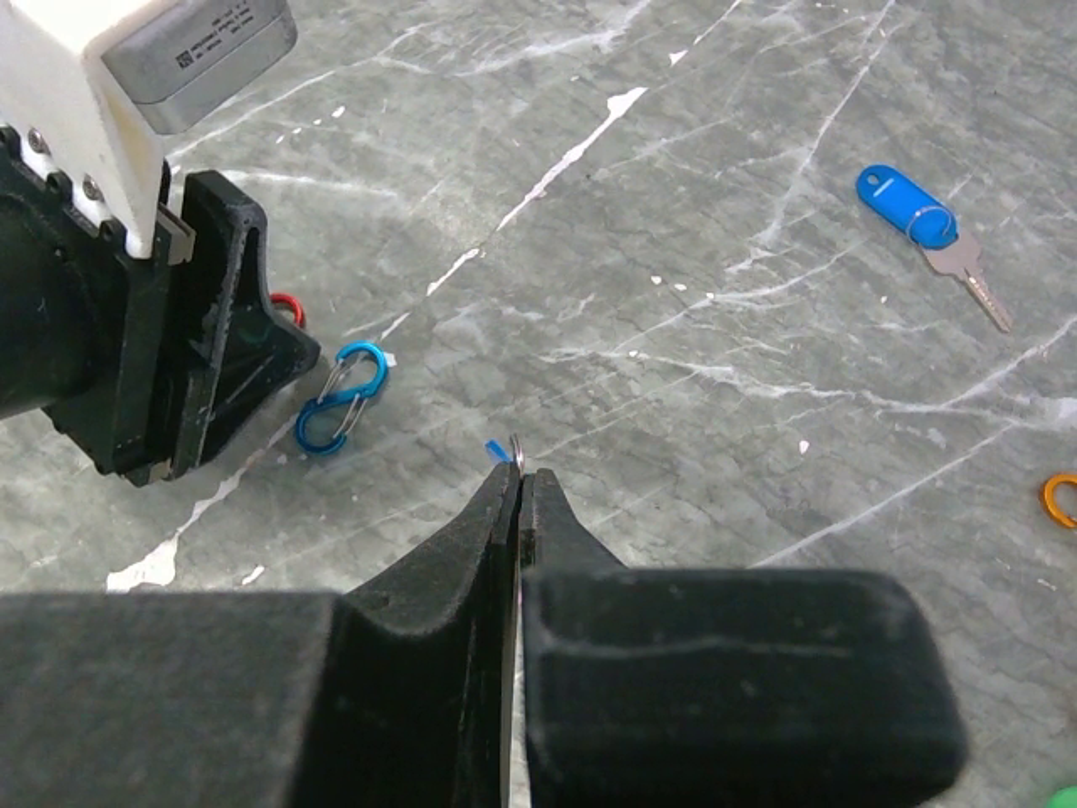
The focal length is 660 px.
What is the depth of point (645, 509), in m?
0.266
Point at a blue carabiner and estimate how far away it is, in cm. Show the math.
Pixel: (349, 354)
Opposite edges: (306, 450), (376, 345)
Size in pixels = √((376 - 306)² + (450 - 345)²) = 126 px
Physical size ≈ 5.2 cm
Distance from the camera = focal length · physical size / size in pixels = 660 · 5.2 / 126 = 27.2 cm
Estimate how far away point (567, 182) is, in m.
0.303
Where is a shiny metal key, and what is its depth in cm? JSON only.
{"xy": [960, 260], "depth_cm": 28.5}
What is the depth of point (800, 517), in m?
0.263
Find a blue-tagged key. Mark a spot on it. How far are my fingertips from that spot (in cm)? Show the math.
Where the fingertips would meet: pixel (537, 474), depth ≈ 14.9 cm
Blue-tagged key: pixel (887, 192), depth ≈ 29.0 cm
Forward = object depth - fingertip depth = 29.0 - 14.9 = 14.1 cm
Right of the fingertips ≈ 15.2 cm
Down from the fingertips ≈ -10.8 cm
Total distance = √(forward² + right² + down²) = √(14.1² + 15.2² + (-10.8)²) = 23.4 cm
